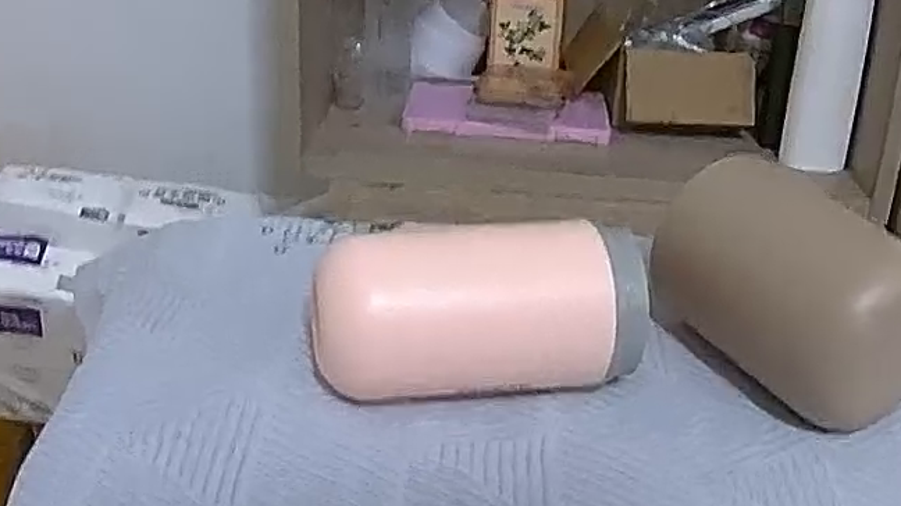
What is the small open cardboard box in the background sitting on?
It is sitting on a wooden shelf.
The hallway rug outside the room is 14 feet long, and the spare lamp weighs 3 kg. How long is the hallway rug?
The hallway rug is 14 feet long.
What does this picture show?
Two rounded containers, one pink with a grey end and one brown, lie on their sides on a pale cloth in front of a wooden shelf holding assorted items.
Length of the pink cup at (472, 307)? Measure in cm. Just the number.
11.7
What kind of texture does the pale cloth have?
Ridged, with patches of raised lines
8.5 centimeters wide hole, the pink cup at (472, 307) pass or not
True or false?
true
